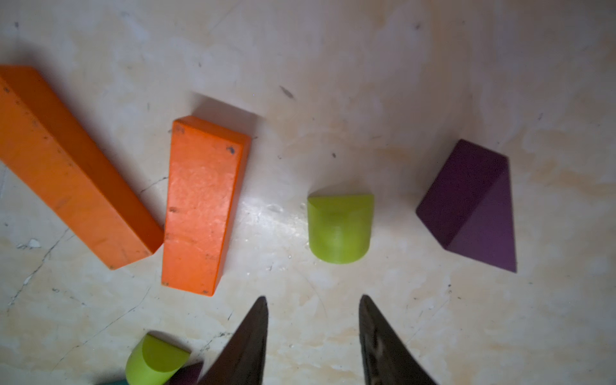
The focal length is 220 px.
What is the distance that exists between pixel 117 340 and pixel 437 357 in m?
0.25

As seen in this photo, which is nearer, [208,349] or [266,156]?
[266,156]

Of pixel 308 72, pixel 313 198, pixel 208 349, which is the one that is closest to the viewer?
pixel 308 72

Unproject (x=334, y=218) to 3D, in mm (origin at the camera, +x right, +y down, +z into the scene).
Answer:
(13, 13, 105)

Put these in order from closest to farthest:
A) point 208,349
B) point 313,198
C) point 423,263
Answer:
point 313,198 < point 423,263 < point 208,349

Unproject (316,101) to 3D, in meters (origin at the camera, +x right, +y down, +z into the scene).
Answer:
(0.004, -0.038, 0.100)

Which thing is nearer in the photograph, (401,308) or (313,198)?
(313,198)

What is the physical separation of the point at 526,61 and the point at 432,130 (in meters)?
0.05

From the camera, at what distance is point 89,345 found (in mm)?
160

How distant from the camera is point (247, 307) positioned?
0.15 meters

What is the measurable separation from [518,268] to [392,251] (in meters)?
0.09

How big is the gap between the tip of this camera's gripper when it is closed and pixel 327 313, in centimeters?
6.8

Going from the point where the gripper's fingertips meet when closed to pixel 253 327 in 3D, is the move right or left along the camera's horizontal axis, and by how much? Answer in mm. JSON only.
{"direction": "left", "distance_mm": 20}

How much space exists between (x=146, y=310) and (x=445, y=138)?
210 mm

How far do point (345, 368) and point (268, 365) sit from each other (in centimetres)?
6.4

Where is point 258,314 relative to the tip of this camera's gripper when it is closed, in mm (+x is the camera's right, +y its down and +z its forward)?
(-20, -6, -11)

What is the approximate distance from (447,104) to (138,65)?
14.0 cm

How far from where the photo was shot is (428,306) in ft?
0.51

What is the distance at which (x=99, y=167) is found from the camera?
0.338 feet

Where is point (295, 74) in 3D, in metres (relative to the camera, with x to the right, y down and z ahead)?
(-0.006, -0.048, 0.096)

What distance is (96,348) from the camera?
0.16 m

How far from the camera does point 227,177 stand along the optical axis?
0.325 feet

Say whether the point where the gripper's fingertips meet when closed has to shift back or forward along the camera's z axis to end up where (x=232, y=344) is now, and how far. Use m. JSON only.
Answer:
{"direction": "back", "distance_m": 0.024}

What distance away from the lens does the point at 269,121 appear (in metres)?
0.10

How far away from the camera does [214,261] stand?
11.8 centimetres

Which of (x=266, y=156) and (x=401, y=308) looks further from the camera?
(x=401, y=308)

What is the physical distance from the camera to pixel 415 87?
0.10 metres
